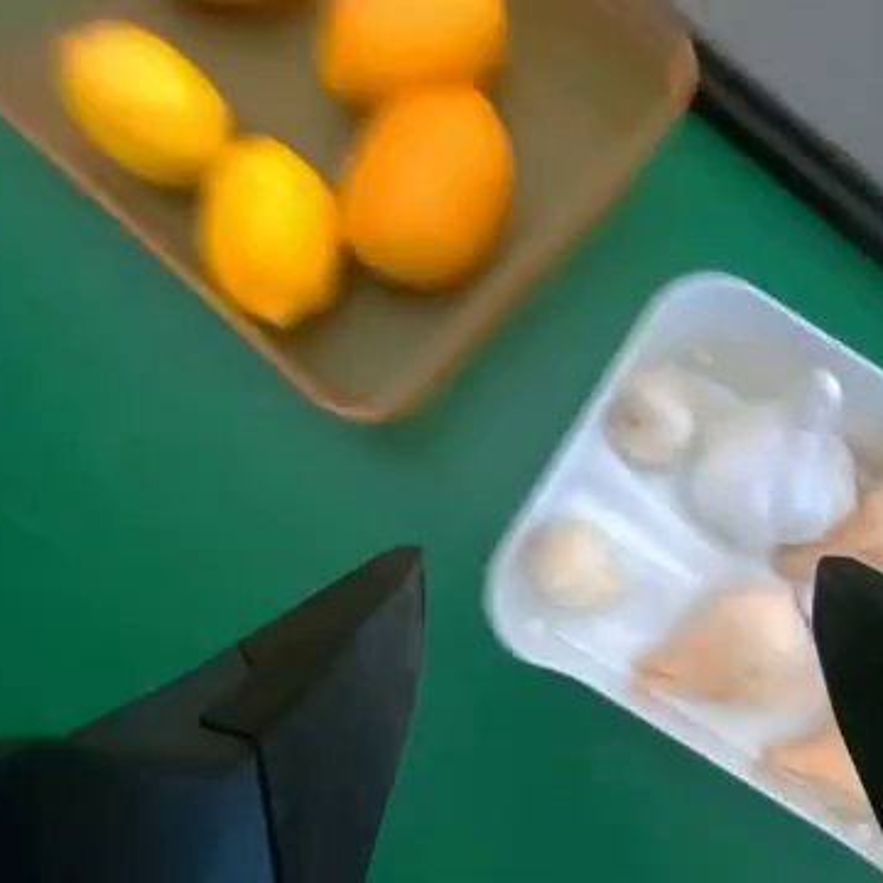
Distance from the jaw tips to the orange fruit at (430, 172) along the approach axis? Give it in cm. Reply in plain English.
Roughly 20.1 centimetres.
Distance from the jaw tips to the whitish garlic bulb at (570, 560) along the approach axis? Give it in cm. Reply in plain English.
Roughly 16.4 centimetres.
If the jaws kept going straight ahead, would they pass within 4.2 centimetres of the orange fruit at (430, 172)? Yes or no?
No
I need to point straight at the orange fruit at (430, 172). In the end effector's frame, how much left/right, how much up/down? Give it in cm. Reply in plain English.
To center the orange fruit at (430, 172) on the tool axis, the gripper moves 5.4 centimetres left and 4.7 centimetres up.
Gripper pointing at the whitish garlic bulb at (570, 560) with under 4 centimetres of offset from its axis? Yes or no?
No
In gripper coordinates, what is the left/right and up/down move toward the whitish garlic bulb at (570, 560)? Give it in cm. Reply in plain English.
The gripper should go 0.4 centimetres left and 8.7 centimetres down.
